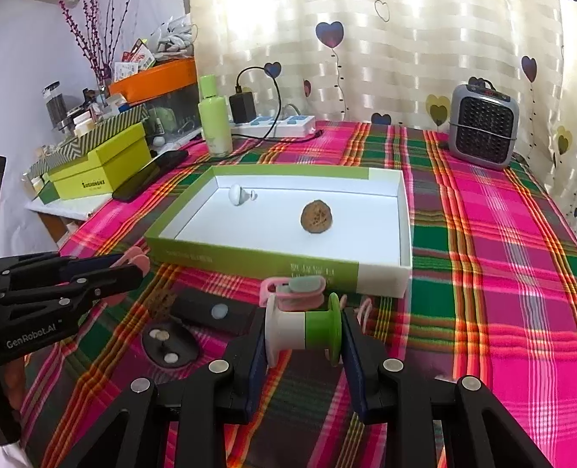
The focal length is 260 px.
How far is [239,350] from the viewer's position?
0.09 m

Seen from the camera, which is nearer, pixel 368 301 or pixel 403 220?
pixel 368 301

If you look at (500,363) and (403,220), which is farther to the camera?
(403,220)

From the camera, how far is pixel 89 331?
195 millimetres

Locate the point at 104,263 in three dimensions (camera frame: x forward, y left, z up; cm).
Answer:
(16.5, 14.1, -2.0)

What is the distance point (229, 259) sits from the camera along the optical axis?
0.21 m

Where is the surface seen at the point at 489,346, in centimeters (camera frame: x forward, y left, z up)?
(13.7, -14.5, -8.0)

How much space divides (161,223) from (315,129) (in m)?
0.38

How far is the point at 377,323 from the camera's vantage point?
0.571 feet

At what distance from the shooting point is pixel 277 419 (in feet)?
0.43

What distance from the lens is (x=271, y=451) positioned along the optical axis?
0.378 feet

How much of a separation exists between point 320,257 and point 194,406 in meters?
0.14

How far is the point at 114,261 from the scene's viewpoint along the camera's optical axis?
17.1 cm

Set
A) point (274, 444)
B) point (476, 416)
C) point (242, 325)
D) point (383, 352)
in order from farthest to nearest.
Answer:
point (242, 325) → point (274, 444) → point (383, 352) → point (476, 416)

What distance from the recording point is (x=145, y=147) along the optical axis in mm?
515

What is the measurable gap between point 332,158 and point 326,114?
0.25 metres

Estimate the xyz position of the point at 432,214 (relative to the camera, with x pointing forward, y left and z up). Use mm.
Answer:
(260, -157, 23)

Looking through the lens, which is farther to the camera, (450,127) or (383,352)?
(450,127)

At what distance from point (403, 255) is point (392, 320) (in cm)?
5.8

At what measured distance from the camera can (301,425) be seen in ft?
0.42

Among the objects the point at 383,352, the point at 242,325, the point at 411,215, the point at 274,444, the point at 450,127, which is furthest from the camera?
the point at 450,127

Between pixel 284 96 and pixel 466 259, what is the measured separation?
585mm

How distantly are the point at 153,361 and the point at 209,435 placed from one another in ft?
0.42
